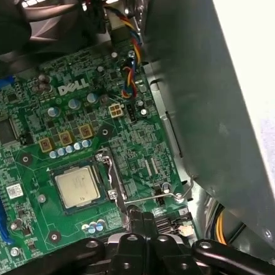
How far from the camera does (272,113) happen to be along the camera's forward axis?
0.08m

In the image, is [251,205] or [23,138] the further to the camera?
[23,138]

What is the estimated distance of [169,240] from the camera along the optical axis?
0.365 feet

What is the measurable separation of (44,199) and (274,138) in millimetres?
195

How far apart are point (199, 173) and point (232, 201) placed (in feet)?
0.19

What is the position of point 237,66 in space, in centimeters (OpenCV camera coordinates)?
(3.1, -2.2, 7.6)

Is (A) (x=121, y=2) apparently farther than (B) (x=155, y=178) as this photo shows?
No

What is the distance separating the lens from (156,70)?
21.0cm

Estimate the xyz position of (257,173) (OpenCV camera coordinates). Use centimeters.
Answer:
(4.1, 1.2, 8.5)

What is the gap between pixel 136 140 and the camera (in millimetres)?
220

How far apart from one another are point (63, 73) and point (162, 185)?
133 mm

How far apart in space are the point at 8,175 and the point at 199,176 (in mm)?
167

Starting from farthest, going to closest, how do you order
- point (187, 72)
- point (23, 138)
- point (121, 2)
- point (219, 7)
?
1. point (23, 138)
2. point (121, 2)
3. point (187, 72)
4. point (219, 7)

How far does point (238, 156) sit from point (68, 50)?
0.409 ft

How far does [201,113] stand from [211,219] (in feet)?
0.41

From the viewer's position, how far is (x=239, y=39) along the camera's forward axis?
0.249 ft

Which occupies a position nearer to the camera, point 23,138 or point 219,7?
point 219,7

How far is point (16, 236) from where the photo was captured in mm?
220

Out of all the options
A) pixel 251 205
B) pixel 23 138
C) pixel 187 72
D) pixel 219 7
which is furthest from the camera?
pixel 23 138

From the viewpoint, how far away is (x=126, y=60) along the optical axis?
217 mm

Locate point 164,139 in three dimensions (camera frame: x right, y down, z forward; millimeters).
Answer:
(23, 2, 221)

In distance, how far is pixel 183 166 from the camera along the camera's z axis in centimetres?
23.1

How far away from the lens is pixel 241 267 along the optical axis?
0.09m
